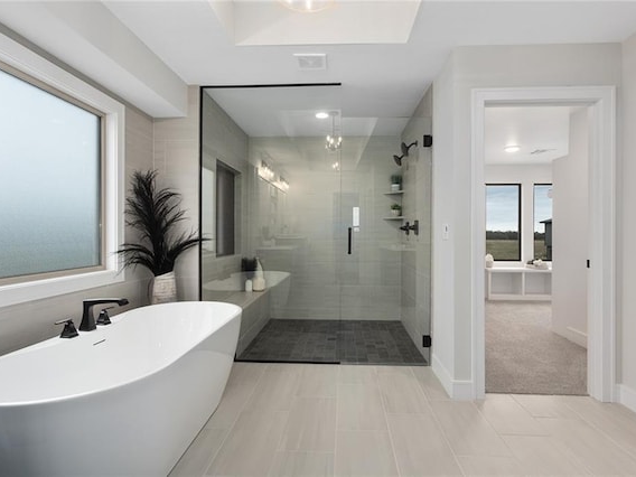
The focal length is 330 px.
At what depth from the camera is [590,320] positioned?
7.53 ft

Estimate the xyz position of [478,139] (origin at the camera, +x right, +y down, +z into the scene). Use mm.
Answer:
(1138, -700, 2259)

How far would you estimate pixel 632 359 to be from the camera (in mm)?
2090

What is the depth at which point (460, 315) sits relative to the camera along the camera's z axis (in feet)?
7.48

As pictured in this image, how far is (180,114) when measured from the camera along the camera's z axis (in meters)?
2.90

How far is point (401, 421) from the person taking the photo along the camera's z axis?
2.00 meters

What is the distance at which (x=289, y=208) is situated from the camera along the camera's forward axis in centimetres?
333

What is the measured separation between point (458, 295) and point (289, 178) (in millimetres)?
1965

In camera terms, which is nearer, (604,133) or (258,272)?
(604,133)

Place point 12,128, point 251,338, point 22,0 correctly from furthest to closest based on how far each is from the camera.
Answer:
point 251,338 > point 12,128 > point 22,0

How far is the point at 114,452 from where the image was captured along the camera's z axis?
1.22 metres

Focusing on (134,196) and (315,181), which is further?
(315,181)

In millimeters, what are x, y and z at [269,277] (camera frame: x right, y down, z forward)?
(-496, 398, 3406)

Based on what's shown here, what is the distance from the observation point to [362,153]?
11.8 ft

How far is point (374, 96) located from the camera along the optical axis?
3.12m

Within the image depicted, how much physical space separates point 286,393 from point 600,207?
8.50 feet

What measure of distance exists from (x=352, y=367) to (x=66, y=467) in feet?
6.83

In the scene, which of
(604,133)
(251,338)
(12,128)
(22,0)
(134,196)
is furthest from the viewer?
(251,338)

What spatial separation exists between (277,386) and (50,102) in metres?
2.40

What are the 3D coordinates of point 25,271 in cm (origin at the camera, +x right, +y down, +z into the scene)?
(-163, 18, 191)

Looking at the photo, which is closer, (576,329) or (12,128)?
(12,128)

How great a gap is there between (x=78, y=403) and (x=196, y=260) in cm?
190

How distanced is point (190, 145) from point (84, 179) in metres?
0.89
